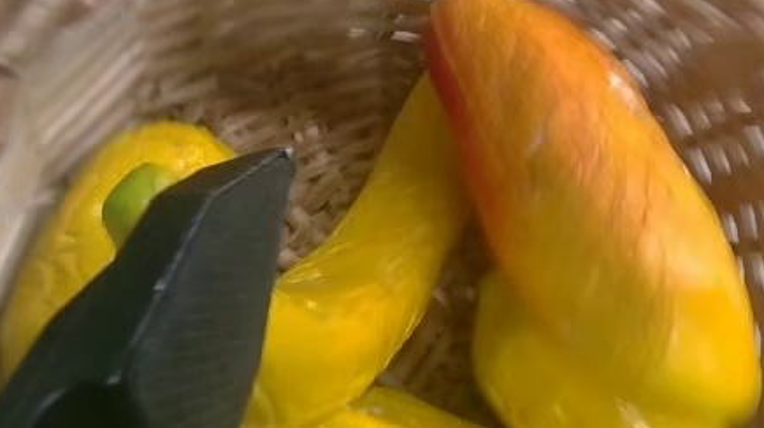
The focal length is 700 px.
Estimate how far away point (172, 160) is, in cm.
15.5
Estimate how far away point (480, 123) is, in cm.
16.1
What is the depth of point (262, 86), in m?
0.200
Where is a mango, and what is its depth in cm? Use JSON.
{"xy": [605, 234], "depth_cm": 14.1}
